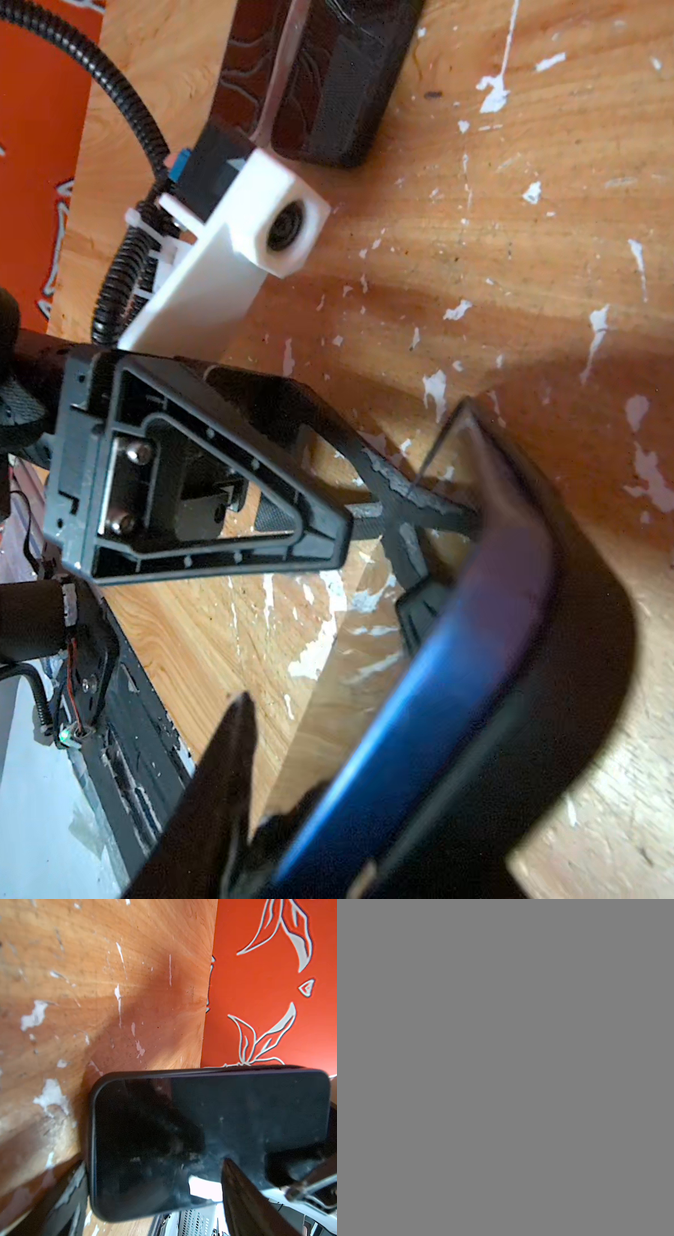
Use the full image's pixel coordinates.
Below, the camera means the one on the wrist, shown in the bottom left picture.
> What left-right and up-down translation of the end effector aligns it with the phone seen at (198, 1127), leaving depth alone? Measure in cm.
right by 2.6; up by 1.4
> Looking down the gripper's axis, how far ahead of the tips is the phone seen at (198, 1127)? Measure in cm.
1.3
